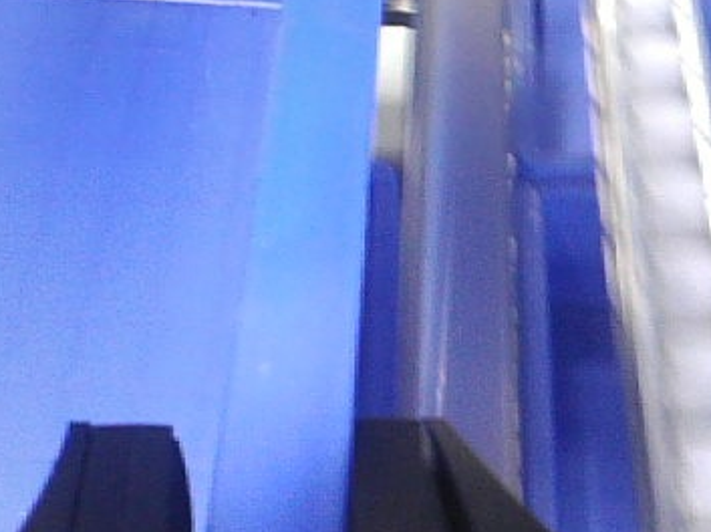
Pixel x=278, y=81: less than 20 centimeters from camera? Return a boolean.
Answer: true
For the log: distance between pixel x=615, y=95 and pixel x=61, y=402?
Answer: 278 millimeters
